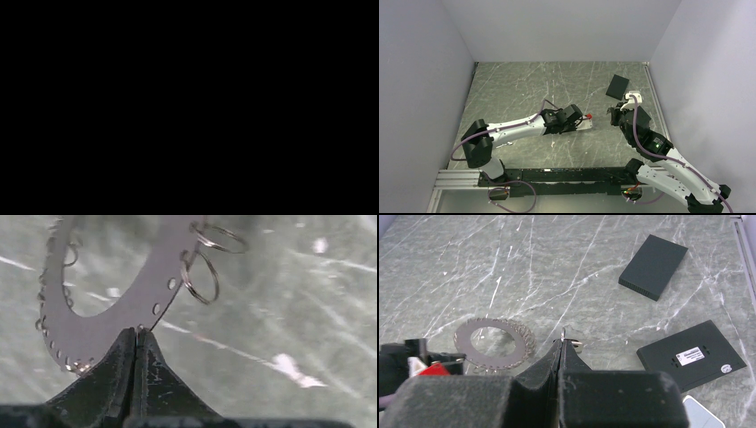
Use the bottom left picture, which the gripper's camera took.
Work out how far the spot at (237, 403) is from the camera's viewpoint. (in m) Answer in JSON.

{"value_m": 0.288}

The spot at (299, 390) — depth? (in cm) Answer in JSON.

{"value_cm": 26.4}

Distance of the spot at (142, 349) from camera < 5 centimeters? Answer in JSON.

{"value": false}

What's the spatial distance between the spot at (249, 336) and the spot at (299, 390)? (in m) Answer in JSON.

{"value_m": 0.047}

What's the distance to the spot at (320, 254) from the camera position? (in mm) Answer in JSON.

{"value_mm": 219}

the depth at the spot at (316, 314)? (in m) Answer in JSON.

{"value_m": 0.236}

